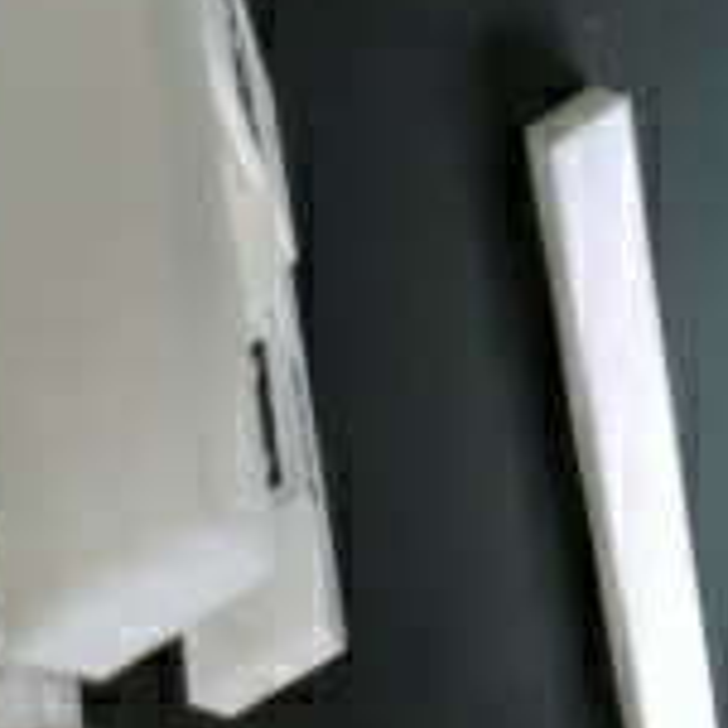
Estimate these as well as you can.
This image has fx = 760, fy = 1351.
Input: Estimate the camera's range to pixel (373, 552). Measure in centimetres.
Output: It's about 23.6 centimetres away.
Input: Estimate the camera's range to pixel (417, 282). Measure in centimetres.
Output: It's about 22.5 centimetres away.
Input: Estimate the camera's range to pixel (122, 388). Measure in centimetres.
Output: It's about 9.9 centimetres away.
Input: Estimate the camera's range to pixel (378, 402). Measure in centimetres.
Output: It's about 23.0 centimetres away.
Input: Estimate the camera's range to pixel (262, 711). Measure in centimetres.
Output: It's about 24.4 centimetres away.
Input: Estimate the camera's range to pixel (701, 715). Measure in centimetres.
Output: It's about 21.5 centimetres away.
